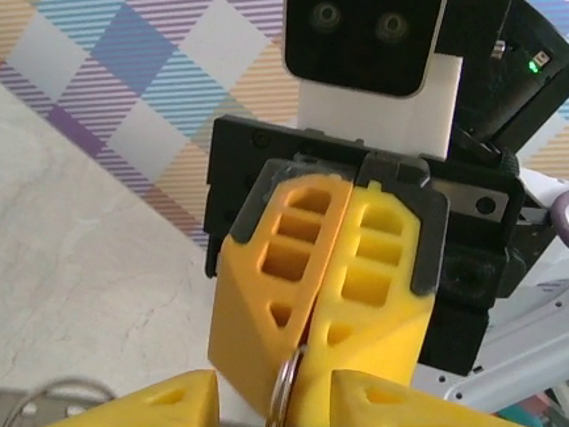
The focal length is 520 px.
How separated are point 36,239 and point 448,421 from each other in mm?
491

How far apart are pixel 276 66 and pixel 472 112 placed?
483 mm

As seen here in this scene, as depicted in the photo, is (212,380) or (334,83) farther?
(334,83)

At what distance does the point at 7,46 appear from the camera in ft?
2.262

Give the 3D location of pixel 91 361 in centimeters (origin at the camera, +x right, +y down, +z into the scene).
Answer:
(-16.4, 12.6, 43.5)

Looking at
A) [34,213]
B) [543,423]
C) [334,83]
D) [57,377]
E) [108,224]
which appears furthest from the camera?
[543,423]

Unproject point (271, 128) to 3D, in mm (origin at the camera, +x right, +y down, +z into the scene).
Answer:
(-4, -27, 162)

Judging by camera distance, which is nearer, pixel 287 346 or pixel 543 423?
pixel 287 346

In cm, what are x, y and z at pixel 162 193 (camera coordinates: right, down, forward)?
(-17.8, -2.9, 74.8)

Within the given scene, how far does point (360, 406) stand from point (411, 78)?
102 mm

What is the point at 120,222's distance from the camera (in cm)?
60.0

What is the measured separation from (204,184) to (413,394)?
678 mm

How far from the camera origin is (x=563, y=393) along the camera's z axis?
4.033 feet

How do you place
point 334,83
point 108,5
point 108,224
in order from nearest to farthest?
point 334,83
point 108,224
point 108,5

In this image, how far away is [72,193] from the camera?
57.6cm

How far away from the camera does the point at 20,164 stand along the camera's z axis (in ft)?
1.792

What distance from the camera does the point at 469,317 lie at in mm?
167

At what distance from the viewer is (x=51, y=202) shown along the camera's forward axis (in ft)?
1.771

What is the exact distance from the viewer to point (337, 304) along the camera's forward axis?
109 millimetres

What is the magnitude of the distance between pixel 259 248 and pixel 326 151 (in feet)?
0.178

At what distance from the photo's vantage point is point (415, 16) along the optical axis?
5.36 inches

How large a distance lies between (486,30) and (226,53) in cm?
56.9

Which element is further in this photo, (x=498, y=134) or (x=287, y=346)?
(x=498, y=134)
